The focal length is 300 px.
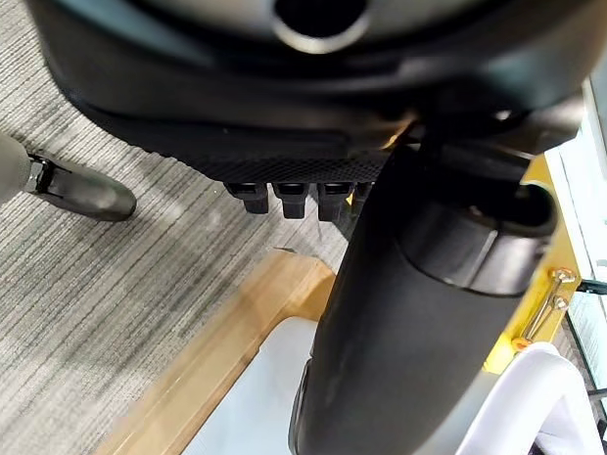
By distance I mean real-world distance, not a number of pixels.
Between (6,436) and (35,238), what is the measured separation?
0.301m

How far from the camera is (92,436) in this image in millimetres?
470

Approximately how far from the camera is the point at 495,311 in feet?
0.192

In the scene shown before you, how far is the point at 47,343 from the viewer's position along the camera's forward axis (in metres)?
0.451

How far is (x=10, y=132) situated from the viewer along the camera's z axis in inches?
16.98

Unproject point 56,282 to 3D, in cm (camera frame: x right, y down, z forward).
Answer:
(-37.1, 8.3, 45.5)

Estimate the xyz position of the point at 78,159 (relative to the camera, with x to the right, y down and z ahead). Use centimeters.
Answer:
(-34.0, -10.2, 46.6)

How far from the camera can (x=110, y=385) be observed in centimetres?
48.0

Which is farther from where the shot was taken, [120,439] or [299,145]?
[120,439]

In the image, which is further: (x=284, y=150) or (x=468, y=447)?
(x=468, y=447)

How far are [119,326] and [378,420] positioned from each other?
0.530 meters

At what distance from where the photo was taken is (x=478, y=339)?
2.46 inches

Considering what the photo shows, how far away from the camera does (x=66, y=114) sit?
462 mm

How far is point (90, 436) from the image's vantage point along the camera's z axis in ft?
1.542

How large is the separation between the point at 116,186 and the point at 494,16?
0.533 m

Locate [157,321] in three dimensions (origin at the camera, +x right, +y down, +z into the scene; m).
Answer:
(-0.246, 0.160, 0.503)

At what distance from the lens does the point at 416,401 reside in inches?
2.81

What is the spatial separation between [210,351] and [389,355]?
0.463 metres

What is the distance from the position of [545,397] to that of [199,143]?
9.03 inches

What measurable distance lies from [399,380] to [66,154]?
564 millimetres

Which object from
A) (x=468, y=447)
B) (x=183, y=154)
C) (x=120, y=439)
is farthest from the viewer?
(x=120, y=439)

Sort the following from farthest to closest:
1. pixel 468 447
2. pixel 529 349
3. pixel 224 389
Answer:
pixel 224 389, pixel 529 349, pixel 468 447

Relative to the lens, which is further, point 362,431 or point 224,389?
point 224,389
